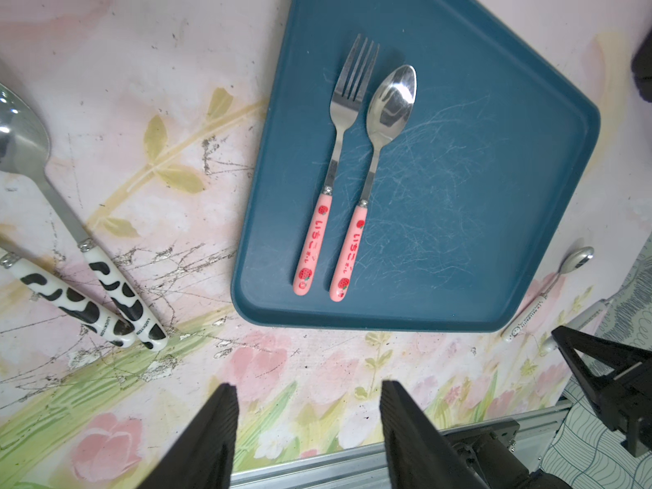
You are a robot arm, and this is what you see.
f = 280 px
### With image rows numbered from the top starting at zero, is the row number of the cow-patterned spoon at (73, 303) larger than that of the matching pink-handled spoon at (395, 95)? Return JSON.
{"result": "yes"}

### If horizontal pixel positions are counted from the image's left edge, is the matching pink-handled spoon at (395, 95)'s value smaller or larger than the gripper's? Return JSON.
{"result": "larger"}

